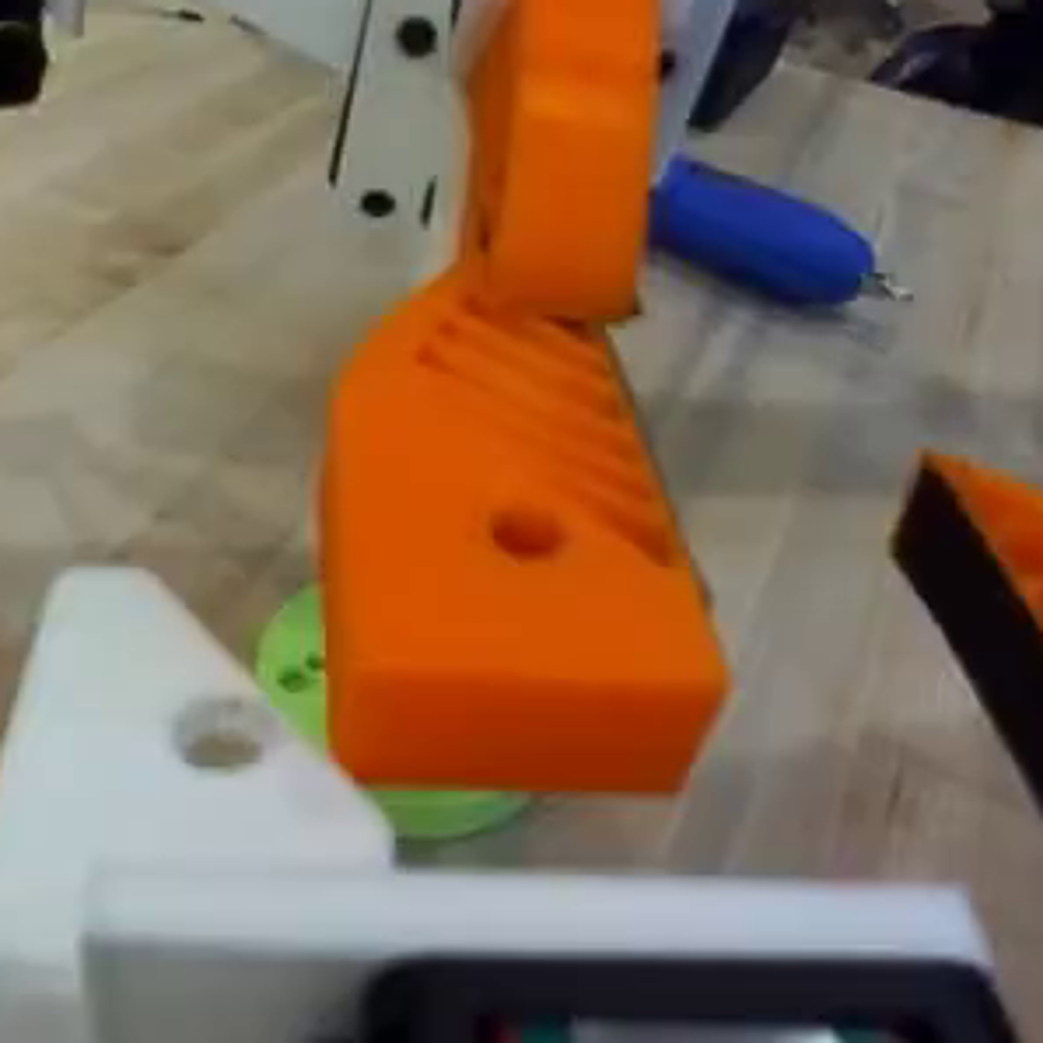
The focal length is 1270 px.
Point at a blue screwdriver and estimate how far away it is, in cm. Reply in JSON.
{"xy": [754, 229], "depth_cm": 58.9}
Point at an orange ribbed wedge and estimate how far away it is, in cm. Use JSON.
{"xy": [512, 572], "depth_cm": 12.8}
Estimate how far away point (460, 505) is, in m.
0.135
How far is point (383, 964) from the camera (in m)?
0.087
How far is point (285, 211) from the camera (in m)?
0.624
